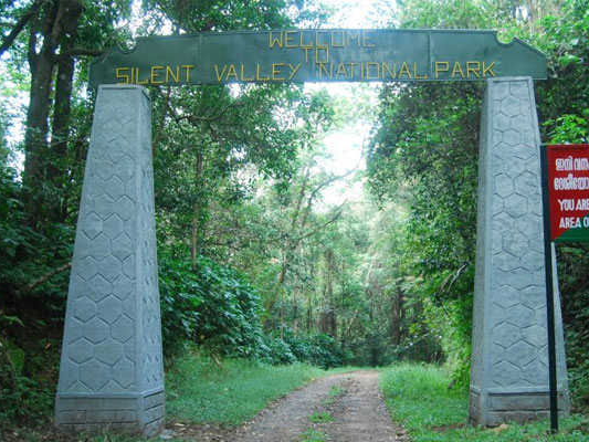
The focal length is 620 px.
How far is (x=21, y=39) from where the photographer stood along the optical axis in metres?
12.9

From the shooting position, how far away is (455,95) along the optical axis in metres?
12.2

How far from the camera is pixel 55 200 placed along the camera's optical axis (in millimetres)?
10582

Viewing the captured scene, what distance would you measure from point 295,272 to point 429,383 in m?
10.9

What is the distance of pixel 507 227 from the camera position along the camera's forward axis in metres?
7.80

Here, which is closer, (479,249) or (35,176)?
(479,249)

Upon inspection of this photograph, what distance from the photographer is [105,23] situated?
11.9 meters

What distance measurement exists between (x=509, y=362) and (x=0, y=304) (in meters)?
6.81

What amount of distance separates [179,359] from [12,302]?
5.85 meters

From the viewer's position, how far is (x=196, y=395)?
1146 cm

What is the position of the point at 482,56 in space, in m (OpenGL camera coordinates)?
(2.55, 2.23, -8.32)

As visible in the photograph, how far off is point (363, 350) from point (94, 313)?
94.3 feet

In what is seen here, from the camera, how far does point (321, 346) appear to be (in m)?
32.1

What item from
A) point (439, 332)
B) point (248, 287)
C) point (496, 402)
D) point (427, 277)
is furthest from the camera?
point (248, 287)

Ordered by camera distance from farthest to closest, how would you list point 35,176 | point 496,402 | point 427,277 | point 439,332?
point 439,332, point 427,277, point 35,176, point 496,402

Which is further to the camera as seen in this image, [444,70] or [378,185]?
[378,185]

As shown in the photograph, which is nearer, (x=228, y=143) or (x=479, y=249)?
(x=479, y=249)

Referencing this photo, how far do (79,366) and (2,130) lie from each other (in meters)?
6.43

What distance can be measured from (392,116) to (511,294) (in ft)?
20.7

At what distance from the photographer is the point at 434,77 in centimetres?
840

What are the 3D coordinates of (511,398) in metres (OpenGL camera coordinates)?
(2.64, -2.17, -7.47)

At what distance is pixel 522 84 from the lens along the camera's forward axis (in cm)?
816

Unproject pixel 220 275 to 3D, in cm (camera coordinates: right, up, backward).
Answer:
(-218, -162, -1865)
